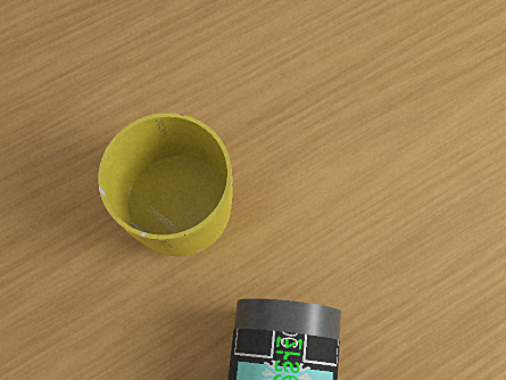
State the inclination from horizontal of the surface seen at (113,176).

89°

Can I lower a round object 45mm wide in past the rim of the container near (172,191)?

yes

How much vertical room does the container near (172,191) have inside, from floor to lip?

51mm

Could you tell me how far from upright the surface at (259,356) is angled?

62°

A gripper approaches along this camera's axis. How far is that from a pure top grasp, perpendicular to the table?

18°

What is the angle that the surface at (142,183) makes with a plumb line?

89°

